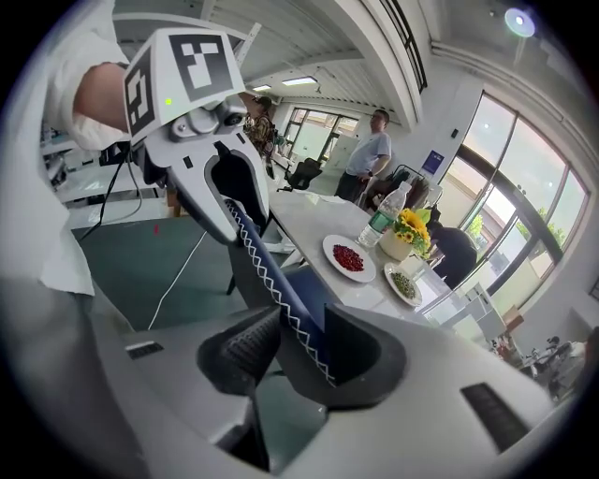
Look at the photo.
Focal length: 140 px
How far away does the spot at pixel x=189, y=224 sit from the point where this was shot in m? 1.137
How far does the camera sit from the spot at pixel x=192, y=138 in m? 0.088
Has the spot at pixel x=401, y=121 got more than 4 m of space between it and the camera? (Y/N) N
